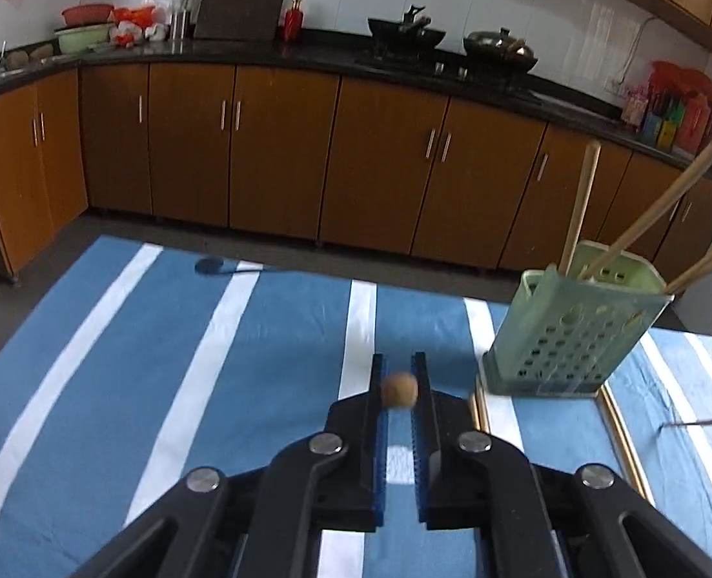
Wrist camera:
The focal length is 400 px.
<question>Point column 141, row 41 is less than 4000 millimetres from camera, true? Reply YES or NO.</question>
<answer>YES</answer>
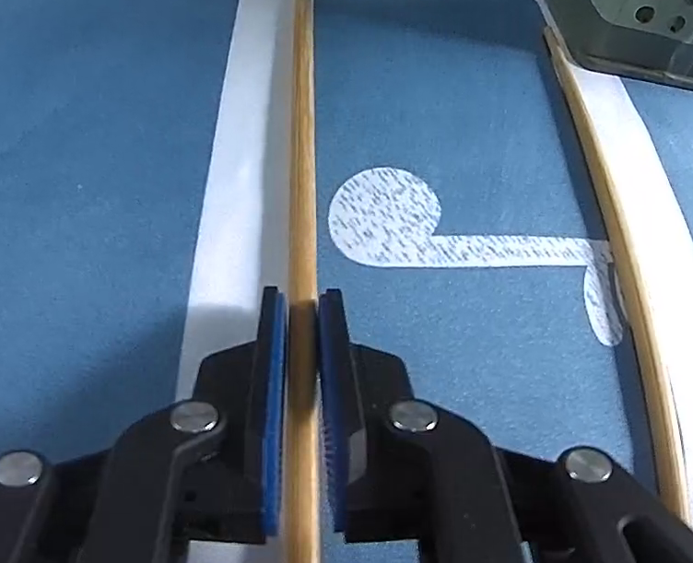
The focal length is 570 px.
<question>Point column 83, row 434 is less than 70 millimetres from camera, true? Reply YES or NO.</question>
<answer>NO</answer>
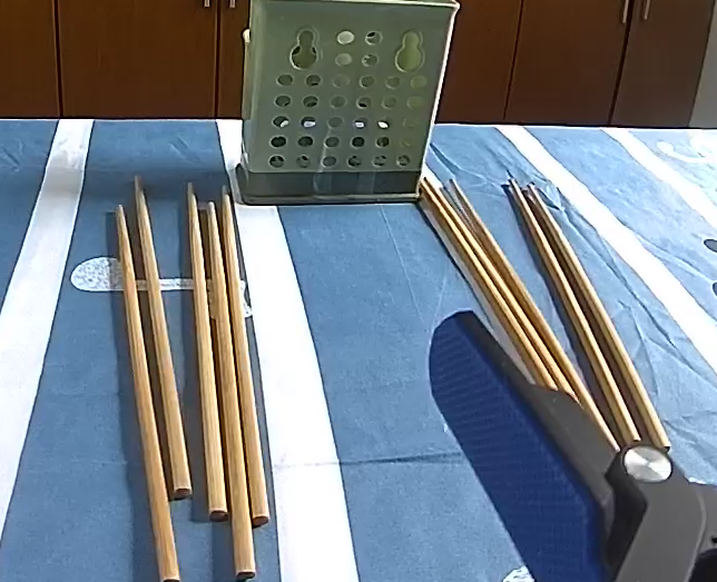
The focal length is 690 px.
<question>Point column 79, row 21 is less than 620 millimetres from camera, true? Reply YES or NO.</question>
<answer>NO</answer>
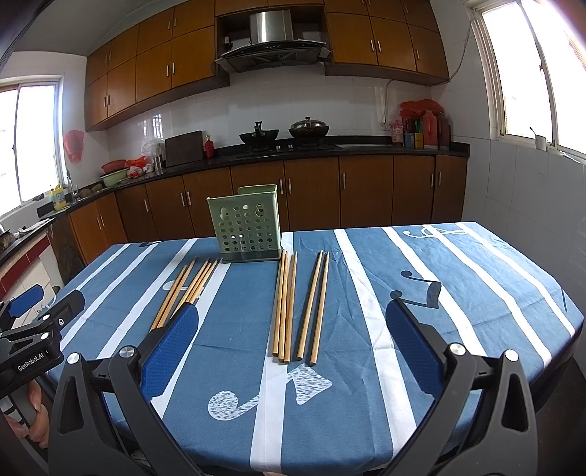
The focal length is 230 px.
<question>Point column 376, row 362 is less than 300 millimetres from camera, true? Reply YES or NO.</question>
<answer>YES</answer>
